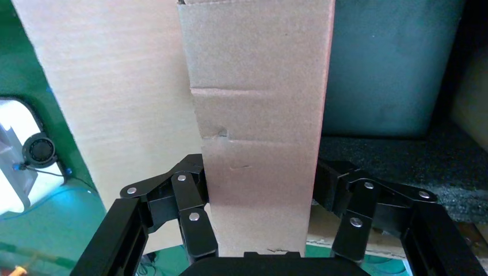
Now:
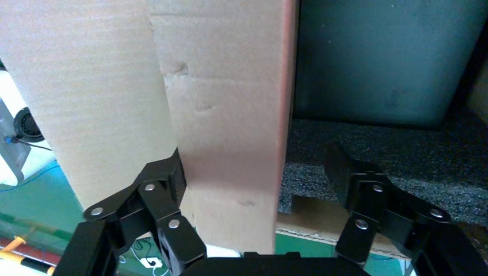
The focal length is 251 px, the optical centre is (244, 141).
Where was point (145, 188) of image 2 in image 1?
on the gripper
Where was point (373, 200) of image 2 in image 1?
on the gripper
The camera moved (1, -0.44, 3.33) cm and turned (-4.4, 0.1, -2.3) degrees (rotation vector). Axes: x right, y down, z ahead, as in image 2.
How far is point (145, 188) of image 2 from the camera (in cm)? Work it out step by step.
Same point in image 1: it moves with the camera, so can't triangulate
Estimated depth ≈ 11.3 cm
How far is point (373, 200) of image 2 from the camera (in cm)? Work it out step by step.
Same point in image 1: it moves with the camera, so can't triangulate
Estimated depth ≈ 10.8 cm
